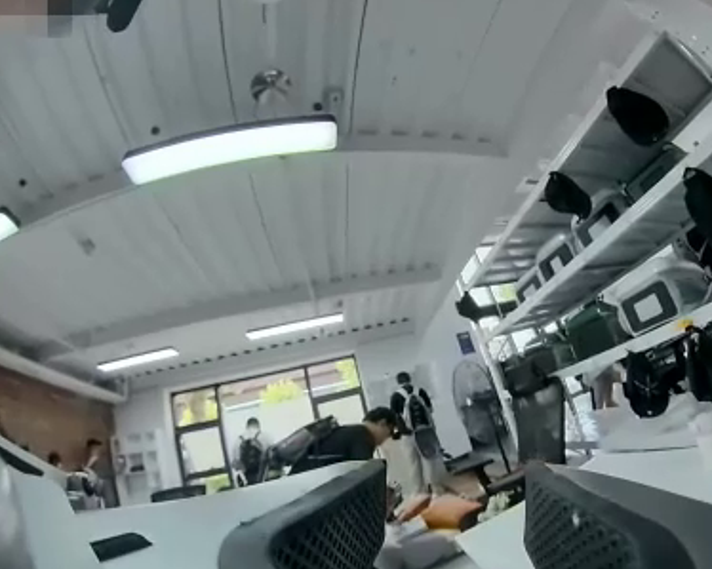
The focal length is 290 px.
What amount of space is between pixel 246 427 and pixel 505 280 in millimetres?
4865

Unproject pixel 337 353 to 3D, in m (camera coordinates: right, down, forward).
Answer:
(-0.354, 1.225, 5.257)

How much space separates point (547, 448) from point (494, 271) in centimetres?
127.3

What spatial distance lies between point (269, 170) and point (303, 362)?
3.72 meters

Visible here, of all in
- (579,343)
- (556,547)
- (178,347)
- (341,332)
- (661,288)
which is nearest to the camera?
(556,547)

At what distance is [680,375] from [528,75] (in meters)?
2.38

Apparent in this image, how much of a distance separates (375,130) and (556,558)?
7.674 feet

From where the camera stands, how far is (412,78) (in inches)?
67.82

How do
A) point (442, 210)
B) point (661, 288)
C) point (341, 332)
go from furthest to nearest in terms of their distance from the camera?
point (341, 332)
point (442, 210)
point (661, 288)

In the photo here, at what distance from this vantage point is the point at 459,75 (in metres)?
1.70

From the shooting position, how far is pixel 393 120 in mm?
1997

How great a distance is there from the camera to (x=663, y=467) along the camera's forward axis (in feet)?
1.25

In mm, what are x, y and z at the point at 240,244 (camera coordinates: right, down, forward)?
(-1119, -395, 2911)

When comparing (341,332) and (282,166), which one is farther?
(341,332)

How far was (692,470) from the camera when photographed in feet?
0.93

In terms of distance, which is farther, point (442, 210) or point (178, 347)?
point (178, 347)

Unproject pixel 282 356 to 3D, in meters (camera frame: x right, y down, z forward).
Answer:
(-1.346, 1.259, 5.244)

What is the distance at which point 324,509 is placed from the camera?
0.06m

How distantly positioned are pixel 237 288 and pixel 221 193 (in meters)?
1.46

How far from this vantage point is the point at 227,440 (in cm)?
477.0

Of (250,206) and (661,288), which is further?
(250,206)

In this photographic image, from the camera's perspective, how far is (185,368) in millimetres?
5188

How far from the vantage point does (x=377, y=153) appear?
2.02 meters
